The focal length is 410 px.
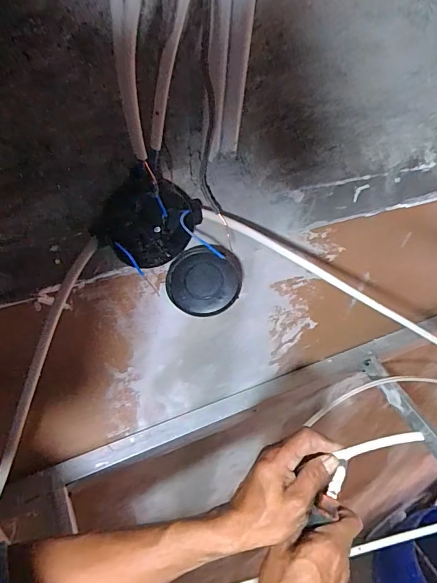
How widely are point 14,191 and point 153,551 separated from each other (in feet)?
1.137

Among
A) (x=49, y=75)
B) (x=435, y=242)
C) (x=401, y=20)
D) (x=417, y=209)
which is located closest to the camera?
(x=49, y=75)

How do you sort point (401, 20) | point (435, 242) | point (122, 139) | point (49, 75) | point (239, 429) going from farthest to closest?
point (239, 429), point (435, 242), point (401, 20), point (122, 139), point (49, 75)

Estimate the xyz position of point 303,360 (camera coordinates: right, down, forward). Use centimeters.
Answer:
(15.8, 12.7, 75.0)

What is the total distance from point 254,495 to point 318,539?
0.219 ft

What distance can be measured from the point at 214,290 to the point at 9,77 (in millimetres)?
273

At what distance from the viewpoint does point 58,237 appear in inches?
14.91

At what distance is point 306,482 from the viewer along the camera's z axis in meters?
0.387

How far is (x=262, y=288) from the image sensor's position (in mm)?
562

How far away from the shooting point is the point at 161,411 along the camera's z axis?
0.643 meters

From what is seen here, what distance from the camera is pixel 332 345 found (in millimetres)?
763

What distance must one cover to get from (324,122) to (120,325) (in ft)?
1.095

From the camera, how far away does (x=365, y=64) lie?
1.465 ft

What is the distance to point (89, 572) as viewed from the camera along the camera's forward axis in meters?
0.371

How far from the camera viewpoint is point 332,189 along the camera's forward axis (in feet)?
1.644

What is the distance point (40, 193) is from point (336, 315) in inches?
20.28

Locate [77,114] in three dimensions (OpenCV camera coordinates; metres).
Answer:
(-0.121, -0.151, 0.345)

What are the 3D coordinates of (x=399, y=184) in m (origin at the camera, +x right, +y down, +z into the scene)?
(0.244, -0.145, 0.547)

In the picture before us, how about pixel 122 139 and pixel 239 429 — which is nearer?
pixel 122 139

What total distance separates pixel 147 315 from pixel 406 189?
390mm

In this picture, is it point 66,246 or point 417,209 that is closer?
point 66,246

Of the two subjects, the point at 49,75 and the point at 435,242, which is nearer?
the point at 49,75

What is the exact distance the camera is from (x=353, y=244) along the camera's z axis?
1.986 ft
